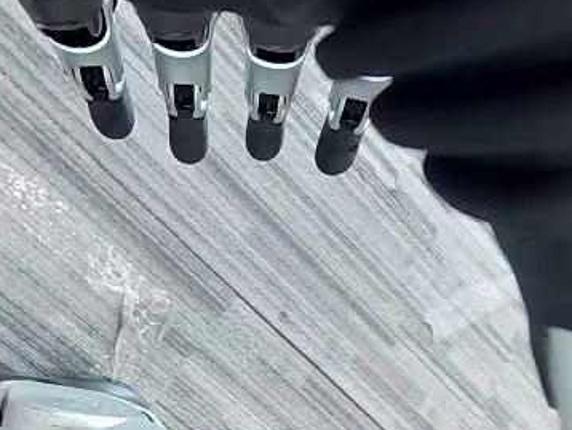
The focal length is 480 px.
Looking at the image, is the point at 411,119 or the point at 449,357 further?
the point at 449,357

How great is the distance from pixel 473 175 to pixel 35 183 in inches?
20.65

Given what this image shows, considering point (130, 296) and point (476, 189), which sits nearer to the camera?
point (476, 189)

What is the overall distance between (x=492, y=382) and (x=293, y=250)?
393 mm

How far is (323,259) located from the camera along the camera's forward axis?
64.3 centimetres

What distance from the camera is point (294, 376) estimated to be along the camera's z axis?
606 millimetres

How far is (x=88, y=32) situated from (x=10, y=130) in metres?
0.464

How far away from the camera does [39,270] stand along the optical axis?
1.643ft

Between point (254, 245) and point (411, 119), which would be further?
point (254, 245)

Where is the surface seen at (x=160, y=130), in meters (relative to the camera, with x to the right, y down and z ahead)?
(-0.150, -0.100, 0.575)

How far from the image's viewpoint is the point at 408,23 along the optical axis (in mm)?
72

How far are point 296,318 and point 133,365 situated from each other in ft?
0.677

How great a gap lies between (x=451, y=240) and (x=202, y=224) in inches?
15.23

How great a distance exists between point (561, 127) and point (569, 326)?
0.044 m

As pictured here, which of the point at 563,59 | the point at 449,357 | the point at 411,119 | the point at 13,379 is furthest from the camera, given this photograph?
the point at 449,357

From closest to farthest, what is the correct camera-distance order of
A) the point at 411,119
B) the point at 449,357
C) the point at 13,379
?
the point at 411,119, the point at 13,379, the point at 449,357

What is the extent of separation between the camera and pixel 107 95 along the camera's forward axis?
0.151 metres

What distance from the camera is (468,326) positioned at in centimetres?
73.1

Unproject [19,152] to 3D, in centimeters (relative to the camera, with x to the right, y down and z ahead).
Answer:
(-28.2, -6.5, 51.0)

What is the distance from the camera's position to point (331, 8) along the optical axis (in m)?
0.075

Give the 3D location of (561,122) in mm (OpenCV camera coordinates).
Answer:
(33, -11, 60)

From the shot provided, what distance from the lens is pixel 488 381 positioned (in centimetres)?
73.7

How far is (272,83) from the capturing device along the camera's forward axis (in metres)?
0.173
